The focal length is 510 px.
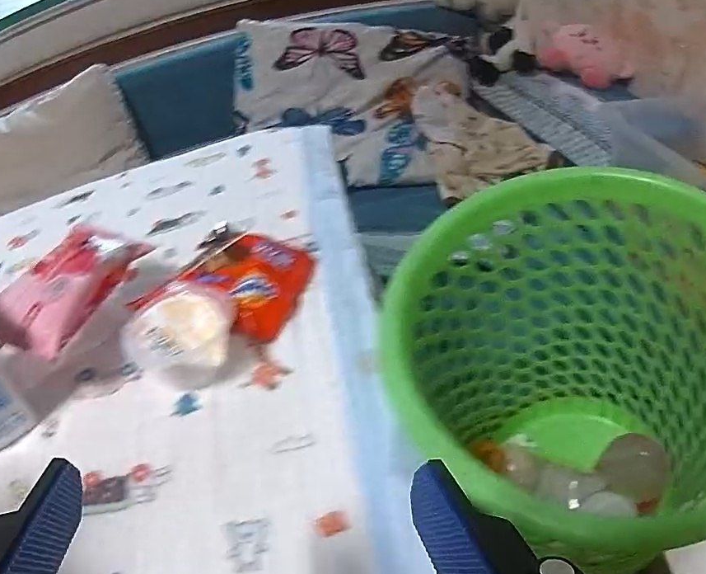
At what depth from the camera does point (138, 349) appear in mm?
272

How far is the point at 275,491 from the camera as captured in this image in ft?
0.729

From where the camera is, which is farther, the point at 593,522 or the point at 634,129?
the point at 634,129

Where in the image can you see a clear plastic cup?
[180, 331]

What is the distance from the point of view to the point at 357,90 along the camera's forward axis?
115.5 cm

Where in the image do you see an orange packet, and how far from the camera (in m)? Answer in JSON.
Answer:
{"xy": [267, 286], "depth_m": 0.324}

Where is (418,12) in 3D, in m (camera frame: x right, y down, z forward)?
(0.212, -0.743, 1.242)

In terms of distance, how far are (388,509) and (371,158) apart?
38.53 inches

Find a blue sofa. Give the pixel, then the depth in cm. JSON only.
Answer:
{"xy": [176, 105], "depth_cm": 120.7}

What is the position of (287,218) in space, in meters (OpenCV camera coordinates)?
(-0.054, -0.058, 0.429)

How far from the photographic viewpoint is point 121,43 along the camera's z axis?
1344 millimetres

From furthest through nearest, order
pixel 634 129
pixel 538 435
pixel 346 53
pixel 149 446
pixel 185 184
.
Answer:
pixel 346 53 > pixel 634 129 > pixel 185 184 > pixel 538 435 > pixel 149 446

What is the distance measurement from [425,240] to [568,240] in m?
0.128

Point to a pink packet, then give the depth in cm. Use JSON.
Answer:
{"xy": [69, 286], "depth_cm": 27.7}

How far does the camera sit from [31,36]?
1538 mm

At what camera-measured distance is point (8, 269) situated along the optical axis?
0.449 m

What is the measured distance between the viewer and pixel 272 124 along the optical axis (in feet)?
3.834

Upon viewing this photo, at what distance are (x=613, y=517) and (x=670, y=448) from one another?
0.915 feet

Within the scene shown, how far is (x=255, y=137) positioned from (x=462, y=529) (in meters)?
0.594

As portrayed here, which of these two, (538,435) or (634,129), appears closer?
(538,435)

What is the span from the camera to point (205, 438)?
0.252 meters
